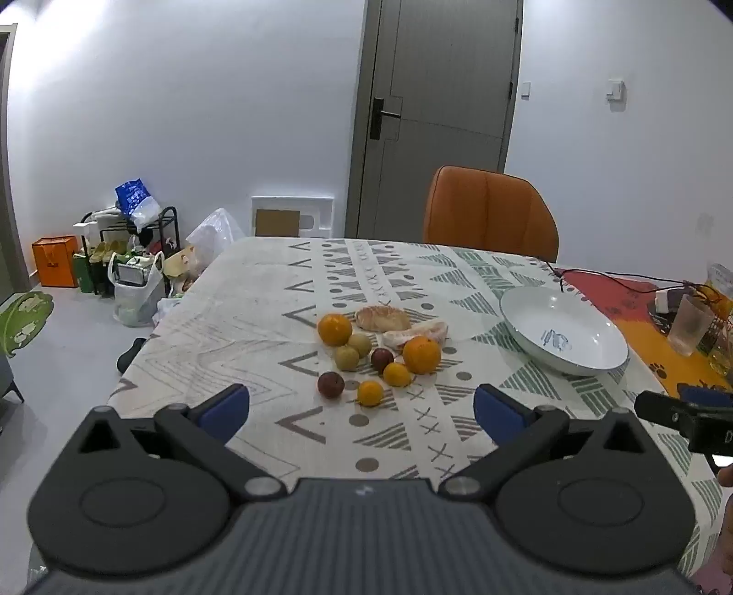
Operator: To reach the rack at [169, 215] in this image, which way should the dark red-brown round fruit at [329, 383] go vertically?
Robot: up
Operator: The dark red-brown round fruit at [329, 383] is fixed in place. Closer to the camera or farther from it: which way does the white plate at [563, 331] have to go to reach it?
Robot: closer
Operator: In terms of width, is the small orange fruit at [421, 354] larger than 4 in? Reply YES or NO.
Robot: NO.
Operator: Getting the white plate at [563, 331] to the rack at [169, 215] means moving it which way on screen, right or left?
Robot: left
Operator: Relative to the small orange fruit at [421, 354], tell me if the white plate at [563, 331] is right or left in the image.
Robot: right
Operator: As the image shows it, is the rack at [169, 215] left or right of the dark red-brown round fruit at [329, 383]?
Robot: left
